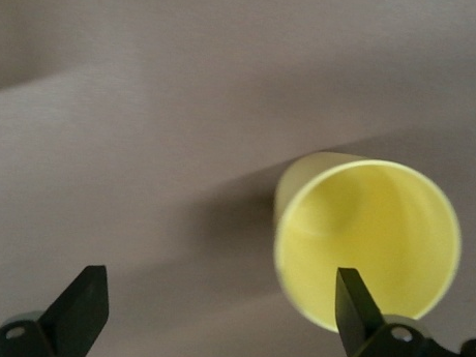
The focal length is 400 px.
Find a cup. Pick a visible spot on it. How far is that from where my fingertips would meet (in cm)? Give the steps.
Where the fingertips would meet: at (221, 292), depth: about 16.4 cm
Cup: at (373, 216), depth: about 22.4 cm
Forward = object depth - fingertip depth = 22.4 - 16.4 = 6.0 cm
Right of the fingertips: about 8.1 cm
Down from the fingertips: about -2.0 cm
Total distance = sqrt(forward^2 + right^2 + down^2) = sqrt(6.0^2 + 8.1^2 + (-2.0)^2) = 10.3 cm
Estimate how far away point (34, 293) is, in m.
0.244
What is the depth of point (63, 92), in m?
0.230
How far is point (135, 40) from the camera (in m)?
0.227
